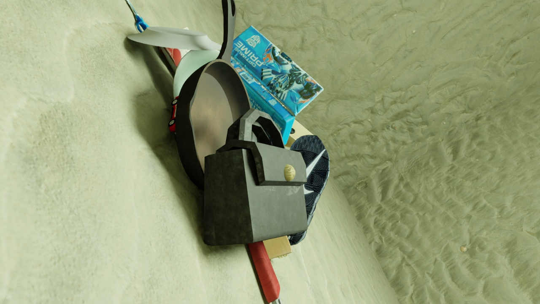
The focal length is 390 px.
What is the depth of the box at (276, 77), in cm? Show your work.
Endpoints: (233, 40), (306, 106)
Real size ≈ 21.0 cm
Apparent size = √((306 − 233)² + (106 − 40)²) = 98 px
Distance = focal length × real size ÷ apparent size = 390 × 21.0 ÷ 98 = 83.6 cm
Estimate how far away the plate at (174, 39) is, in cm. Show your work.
Endpoints: (127, 36), (221, 45)
Real size ≈ 17.5 cm
Apparent size = √((221 − 127)² + (45 − 36)²) = 94 px
Distance = focal length × real size ÷ apparent size = 390 × 17.5 ÷ 94 = 72.6 cm
